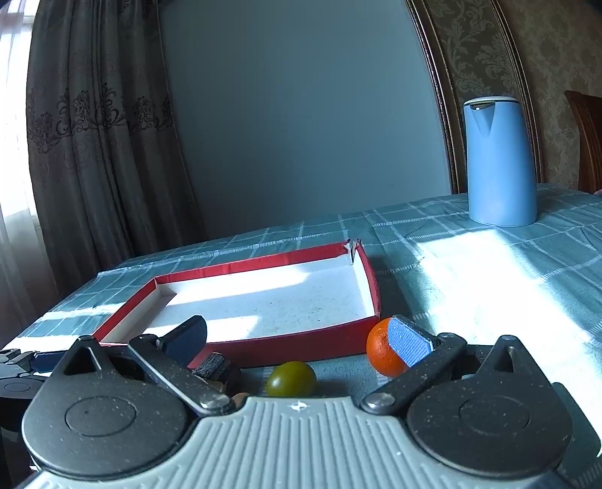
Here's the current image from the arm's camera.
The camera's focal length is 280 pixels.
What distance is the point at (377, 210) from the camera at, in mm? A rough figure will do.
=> 677 mm
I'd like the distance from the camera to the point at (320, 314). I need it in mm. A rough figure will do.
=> 294 mm
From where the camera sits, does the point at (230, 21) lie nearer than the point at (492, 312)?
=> no
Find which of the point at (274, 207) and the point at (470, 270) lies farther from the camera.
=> the point at (274, 207)
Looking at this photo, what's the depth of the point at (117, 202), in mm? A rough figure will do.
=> 991 mm
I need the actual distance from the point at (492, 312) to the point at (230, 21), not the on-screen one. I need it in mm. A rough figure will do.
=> 1547 mm
